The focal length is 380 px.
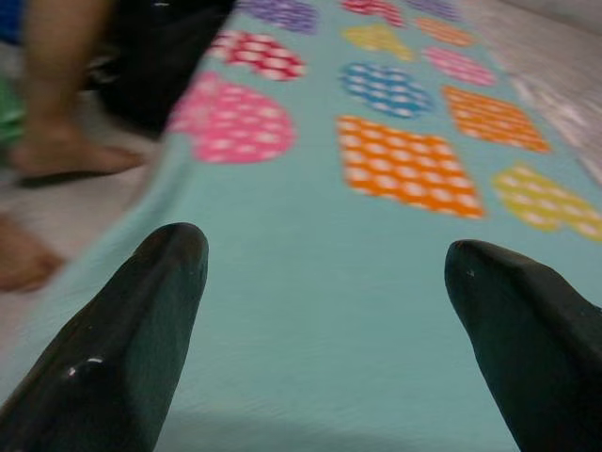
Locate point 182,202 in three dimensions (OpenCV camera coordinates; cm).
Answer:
(-8.5, -1.6, 26.6)

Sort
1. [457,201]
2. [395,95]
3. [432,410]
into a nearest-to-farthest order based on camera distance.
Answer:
[432,410], [457,201], [395,95]

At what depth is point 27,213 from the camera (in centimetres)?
77.2

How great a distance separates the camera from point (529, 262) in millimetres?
79

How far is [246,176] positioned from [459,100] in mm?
380

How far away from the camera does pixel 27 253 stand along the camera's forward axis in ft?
2.244

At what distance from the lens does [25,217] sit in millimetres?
767

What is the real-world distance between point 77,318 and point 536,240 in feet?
1.231

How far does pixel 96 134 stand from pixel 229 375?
0.876 meters

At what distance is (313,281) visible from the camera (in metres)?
0.248

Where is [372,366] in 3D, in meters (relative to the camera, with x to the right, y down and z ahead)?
(0.038, 0.079, 0.217)

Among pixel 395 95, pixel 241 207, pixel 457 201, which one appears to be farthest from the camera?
pixel 395 95

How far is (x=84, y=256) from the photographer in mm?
204

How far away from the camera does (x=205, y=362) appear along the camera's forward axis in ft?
0.639

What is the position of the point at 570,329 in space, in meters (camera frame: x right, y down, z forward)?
(0.042, 0.016, 0.061)

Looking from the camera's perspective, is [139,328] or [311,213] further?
[311,213]

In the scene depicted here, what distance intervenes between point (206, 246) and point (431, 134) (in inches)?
15.60

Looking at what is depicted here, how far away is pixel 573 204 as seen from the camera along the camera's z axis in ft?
1.358

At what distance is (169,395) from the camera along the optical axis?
0.255ft

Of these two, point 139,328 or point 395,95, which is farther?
point 395,95

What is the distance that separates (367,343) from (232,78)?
31.4cm

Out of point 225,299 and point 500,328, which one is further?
point 225,299

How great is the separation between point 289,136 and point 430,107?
9.10 inches
